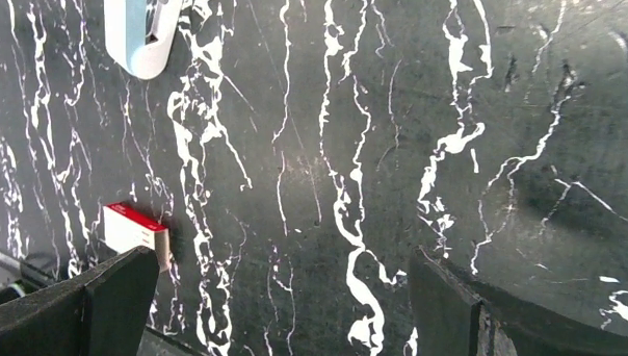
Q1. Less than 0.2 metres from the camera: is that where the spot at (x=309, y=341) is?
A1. No.

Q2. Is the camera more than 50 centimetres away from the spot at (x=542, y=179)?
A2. No.

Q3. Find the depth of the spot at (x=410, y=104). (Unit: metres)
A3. It's about 0.223 metres away.

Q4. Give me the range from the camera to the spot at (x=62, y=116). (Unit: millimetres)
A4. It's about 410 millimetres away.

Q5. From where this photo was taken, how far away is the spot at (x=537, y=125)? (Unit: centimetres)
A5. The depth is 19.3 centimetres.

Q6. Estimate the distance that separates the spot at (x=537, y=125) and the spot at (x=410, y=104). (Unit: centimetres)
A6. They're about 5.7 centimetres apart.

